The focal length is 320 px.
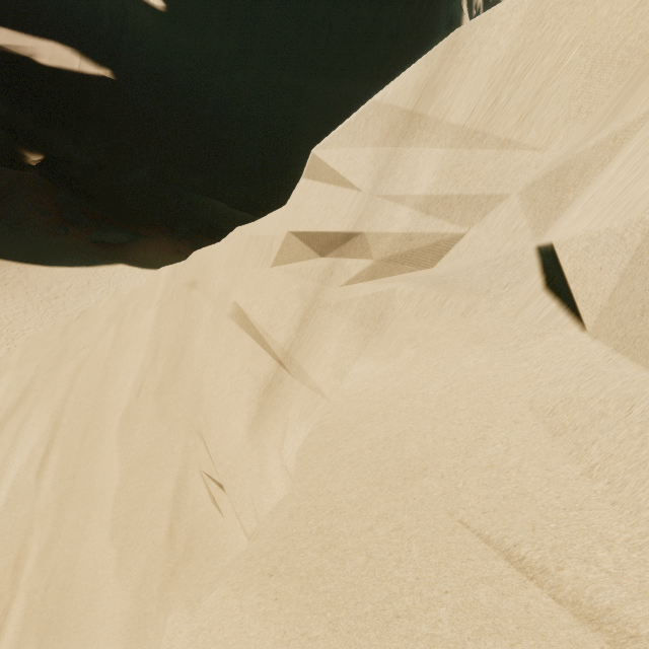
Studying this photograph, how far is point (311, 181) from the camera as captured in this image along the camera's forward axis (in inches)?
168

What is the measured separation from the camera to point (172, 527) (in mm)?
5246

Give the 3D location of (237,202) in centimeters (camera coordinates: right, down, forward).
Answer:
(-815, -1148, 3048)

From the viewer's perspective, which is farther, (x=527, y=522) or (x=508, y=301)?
(x=508, y=301)

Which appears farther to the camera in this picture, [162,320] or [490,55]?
[162,320]

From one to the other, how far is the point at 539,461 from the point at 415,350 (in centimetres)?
118

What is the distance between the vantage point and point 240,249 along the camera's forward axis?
5.51 m

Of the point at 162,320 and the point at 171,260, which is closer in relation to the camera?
the point at 162,320

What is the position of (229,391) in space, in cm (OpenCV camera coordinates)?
(-149, 106, 511)

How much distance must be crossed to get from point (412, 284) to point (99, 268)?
31.5 metres

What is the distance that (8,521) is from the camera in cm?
631

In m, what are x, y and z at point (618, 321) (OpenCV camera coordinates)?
(1.25, -0.01, 1.38)

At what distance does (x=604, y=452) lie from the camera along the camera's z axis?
117cm

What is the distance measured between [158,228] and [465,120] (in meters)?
35.4

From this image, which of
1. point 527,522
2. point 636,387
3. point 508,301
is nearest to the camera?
point 636,387

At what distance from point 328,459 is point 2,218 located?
37.4 meters

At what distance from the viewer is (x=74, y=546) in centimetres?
590

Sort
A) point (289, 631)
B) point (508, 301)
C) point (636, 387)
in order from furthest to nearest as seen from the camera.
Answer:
point (508, 301), point (289, 631), point (636, 387)

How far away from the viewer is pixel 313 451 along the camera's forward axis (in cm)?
254

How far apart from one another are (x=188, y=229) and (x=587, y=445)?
36041 millimetres

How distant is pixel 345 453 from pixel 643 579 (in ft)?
4.92

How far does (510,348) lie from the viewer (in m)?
1.92

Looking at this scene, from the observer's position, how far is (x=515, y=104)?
2.47 metres
